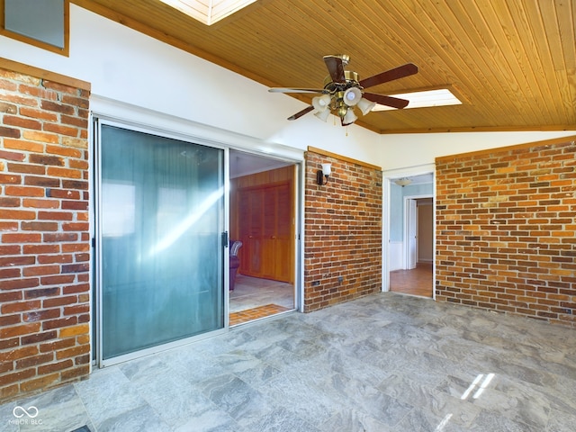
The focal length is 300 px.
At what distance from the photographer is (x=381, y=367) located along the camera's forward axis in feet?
8.08

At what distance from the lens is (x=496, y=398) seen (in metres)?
2.04

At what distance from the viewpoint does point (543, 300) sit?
3744 millimetres

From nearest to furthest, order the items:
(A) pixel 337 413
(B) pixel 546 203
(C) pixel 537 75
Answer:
(A) pixel 337 413
(C) pixel 537 75
(B) pixel 546 203

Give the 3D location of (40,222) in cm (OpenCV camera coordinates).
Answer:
(-168, 5, 204)

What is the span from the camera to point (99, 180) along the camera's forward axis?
238cm

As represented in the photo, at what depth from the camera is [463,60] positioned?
2455mm

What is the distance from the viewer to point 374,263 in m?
5.14

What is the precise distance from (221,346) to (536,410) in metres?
2.40

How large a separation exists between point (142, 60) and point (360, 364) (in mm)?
3174

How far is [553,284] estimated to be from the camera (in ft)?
12.1

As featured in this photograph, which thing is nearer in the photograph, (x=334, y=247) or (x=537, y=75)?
(x=537, y=75)

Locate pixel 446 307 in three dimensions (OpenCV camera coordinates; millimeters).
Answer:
(2262, 1301, 4258)

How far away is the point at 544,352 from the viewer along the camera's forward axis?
2785 millimetres

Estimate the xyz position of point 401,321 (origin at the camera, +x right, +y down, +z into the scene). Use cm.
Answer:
(138, 128, 362)

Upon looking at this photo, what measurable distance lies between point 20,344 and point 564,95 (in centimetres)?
487

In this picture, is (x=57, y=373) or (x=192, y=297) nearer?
(x=57, y=373)

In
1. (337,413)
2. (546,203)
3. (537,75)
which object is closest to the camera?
(337,413)

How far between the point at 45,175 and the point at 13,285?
0.75 metres

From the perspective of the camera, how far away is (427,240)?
1058 cm

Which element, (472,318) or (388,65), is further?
(472,318)

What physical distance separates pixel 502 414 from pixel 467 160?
11.4 feet

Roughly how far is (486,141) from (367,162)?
1.67 m
